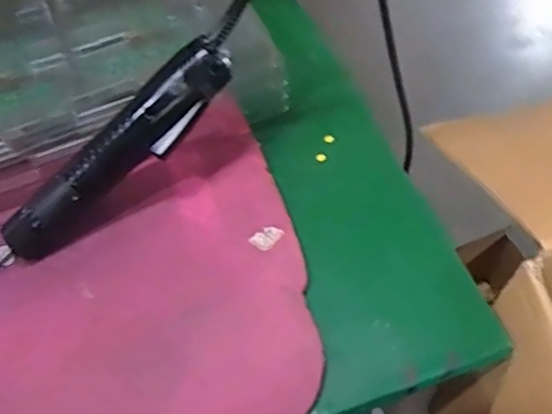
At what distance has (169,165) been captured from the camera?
50.0 centimetres

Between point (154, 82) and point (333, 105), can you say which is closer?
point (154, 82)

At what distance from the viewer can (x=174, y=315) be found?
434 mm

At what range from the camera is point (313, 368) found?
15.99 inches

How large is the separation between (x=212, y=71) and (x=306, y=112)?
0.410 feet

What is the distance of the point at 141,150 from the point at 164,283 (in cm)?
9.5

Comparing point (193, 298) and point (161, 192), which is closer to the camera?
point (193, 298)

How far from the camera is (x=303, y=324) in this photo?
0.427m

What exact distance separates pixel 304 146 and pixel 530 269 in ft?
0.656

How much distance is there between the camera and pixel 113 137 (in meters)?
0.450

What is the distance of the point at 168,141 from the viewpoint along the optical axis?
1.482ft

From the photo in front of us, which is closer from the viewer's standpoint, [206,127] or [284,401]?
[284,401]

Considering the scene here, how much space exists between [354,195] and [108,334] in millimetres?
210

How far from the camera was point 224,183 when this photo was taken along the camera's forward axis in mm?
498

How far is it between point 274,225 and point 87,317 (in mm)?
145

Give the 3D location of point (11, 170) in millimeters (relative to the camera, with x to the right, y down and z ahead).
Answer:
(-198, -27, 484)

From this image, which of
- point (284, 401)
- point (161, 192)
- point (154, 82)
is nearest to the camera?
point (284, 401)

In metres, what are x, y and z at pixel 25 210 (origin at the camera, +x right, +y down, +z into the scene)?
(-0.176, 0.003, 0.453)

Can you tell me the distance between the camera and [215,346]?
1.379 feet

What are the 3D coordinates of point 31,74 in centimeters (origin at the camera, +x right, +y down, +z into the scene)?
(-19.7, -10.6, 51.9)

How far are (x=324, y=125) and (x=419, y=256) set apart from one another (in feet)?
0.448

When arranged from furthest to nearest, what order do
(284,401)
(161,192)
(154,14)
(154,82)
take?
1. (154,14)
2. (161,192)
3. (154,82)
4. (284,401)

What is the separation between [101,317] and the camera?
1.437 feet
